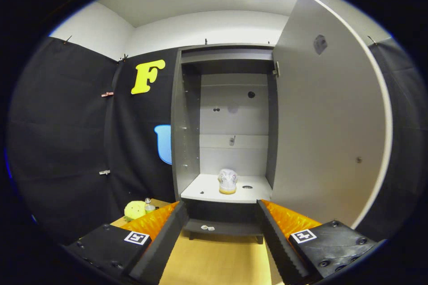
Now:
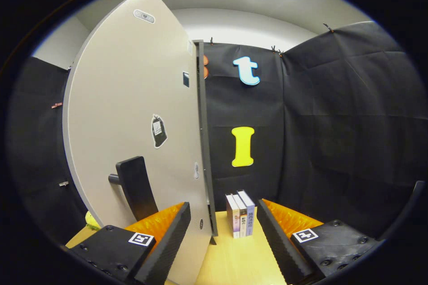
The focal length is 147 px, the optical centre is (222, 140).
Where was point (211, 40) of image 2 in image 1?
[268, 43]
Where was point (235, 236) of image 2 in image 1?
hidden
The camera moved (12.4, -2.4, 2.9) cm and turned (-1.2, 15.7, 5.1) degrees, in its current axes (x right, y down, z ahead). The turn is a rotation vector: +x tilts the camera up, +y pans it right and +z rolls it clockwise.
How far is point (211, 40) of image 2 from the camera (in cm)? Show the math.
Match in image 1: (268, 43)
Lens distortion: too large to triangulate
Depth ≈ 90.9 cm
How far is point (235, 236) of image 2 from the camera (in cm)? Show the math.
Match in image 1: hidden, so can't triangulate
Depth ≈ 57.2 cm
